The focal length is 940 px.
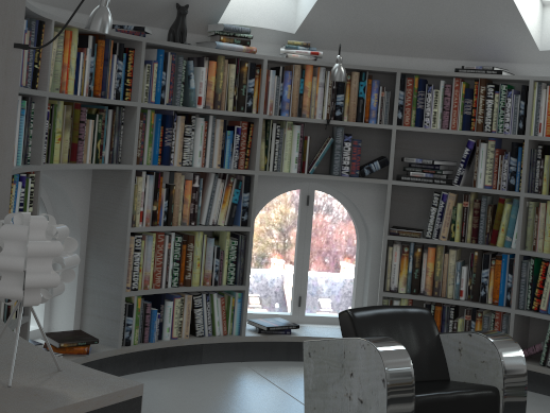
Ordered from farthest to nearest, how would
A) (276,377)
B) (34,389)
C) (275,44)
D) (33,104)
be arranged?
1. (275,44)
2. (276,377)
3. (33,104)
4. (34,389)

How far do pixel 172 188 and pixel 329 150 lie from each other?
1308 mm

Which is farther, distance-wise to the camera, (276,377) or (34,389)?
(276,377)

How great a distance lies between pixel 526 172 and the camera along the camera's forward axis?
612cm

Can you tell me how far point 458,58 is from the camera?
6622 millimetres

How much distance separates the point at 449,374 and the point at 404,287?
177 centimetres

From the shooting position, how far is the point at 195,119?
20.2ft

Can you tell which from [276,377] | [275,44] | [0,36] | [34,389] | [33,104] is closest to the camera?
[34,389]

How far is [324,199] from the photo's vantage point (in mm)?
33609

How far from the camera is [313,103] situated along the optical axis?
21.1 ft

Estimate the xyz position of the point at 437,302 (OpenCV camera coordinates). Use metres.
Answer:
(1.11, 0.65, 6.43)

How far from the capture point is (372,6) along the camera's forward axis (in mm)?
6272

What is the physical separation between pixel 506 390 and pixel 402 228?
7.44 ft

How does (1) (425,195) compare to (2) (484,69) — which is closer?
(2) (484,69)

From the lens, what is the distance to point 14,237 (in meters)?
3.01

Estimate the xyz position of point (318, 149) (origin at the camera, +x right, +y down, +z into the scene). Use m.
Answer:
(0.31, -0.41, 6.72)

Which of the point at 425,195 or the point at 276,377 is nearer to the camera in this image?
the point at 276,377

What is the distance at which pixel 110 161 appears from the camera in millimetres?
5657

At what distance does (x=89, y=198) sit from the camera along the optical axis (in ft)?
19.5

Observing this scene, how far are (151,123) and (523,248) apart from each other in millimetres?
2578

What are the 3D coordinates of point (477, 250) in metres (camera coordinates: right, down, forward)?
(1.37, 0.29, 6.33)

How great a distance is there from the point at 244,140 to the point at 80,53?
4.66 ft

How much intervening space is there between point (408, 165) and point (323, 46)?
41.3 inches
